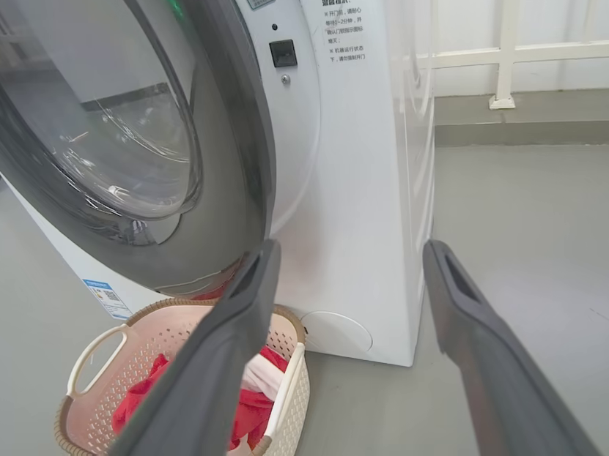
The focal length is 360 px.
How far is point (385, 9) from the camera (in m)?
0.271
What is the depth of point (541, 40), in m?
1.101
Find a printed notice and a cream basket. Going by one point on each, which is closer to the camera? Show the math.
Printed notice: at (344, 39), depth ≈ 28.7 cm
Cream basket: at (155, 330), depth ≈ 57.8 cm
Compare the depths: 28.7 < 57.8
Answer: printed notice
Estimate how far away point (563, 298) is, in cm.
63.7
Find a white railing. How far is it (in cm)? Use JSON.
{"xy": [550, 50], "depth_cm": 105.2}
